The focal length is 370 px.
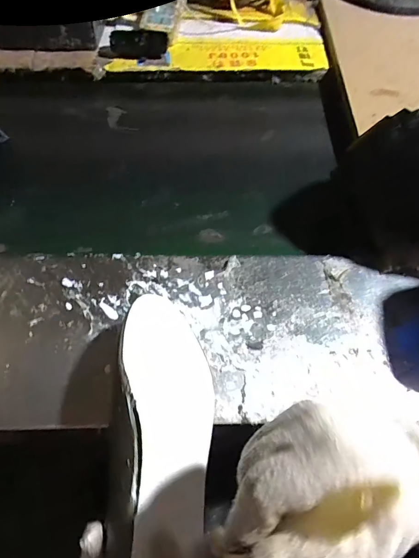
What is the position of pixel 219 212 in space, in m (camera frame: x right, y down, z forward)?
(0.015, -0.100, 0.570)

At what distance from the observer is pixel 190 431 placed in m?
0.296

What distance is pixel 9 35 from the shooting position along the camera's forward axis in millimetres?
746

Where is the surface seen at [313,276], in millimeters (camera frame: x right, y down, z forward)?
(134, -2, 482)

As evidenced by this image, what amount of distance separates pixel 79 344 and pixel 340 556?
0.323 m

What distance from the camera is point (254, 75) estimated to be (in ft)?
2.474

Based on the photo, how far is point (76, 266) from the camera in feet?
1.531

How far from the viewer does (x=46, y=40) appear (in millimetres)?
740

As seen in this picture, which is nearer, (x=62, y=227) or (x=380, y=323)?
(x=380, y=323)

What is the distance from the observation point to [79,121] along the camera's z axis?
66.4cm

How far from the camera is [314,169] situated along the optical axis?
0.616 meters

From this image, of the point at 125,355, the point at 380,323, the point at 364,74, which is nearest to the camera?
the point at 125,355

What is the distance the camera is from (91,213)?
56.9cm

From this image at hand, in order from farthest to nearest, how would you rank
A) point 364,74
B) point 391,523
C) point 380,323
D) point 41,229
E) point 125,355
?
point 364,74 → point 41,229 → point 380,323 → point 125,355 → point 391,523

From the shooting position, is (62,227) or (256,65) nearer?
(62,227)

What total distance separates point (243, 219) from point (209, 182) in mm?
81

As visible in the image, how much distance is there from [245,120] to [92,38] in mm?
344

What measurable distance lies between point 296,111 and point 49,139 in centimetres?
44.4

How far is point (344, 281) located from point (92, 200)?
15.28 inches

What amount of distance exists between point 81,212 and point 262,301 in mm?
315

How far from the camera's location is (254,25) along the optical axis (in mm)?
830

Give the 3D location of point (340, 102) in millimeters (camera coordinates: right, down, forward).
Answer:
(232, -310, 688)

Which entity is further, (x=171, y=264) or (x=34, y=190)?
(x=34, y=190)
